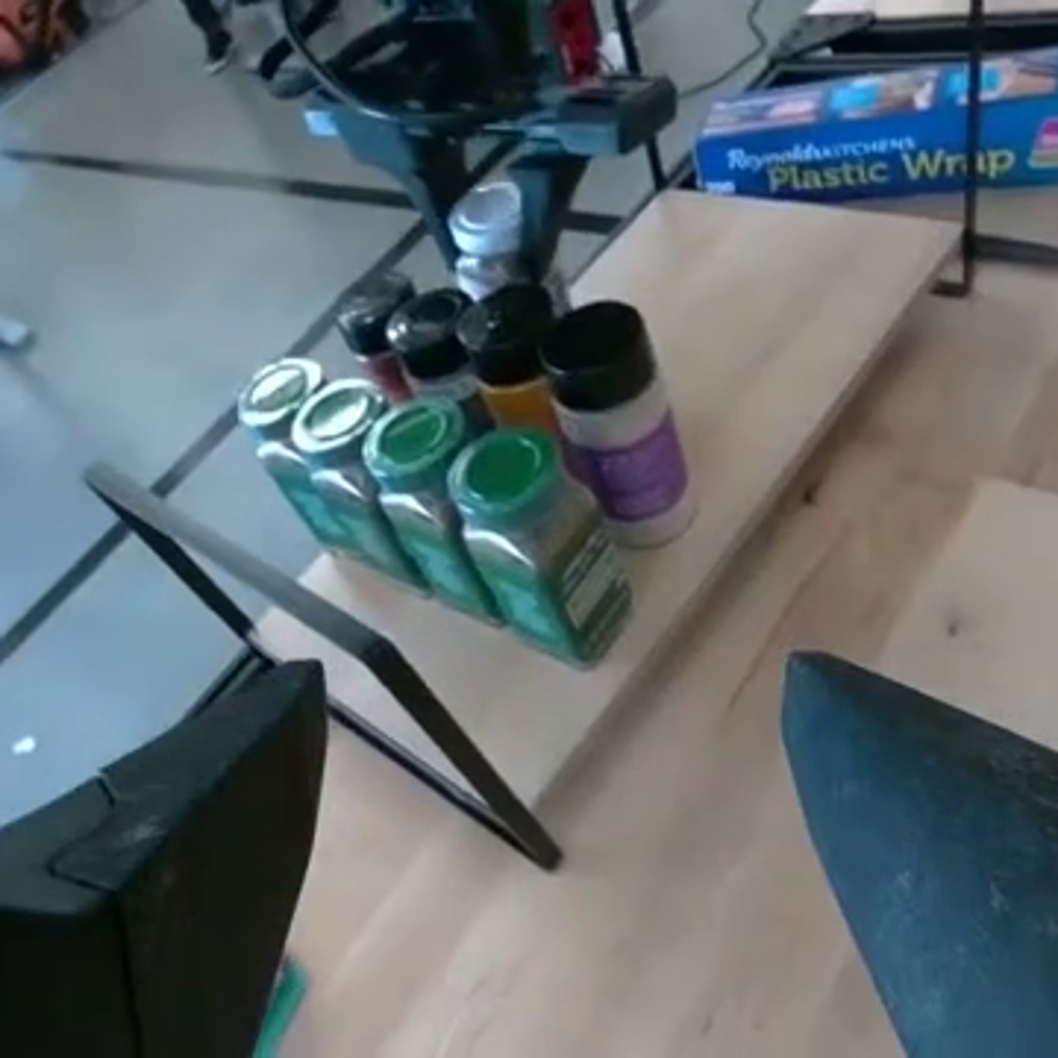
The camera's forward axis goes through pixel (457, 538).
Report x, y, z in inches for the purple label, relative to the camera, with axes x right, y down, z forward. (3.1, -1.0, 16.2)
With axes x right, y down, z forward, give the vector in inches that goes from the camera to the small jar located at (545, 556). (1.3, 0.3, 14.2)
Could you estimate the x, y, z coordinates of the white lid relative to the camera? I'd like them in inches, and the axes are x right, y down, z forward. (0.6, -6.3, 18.8)
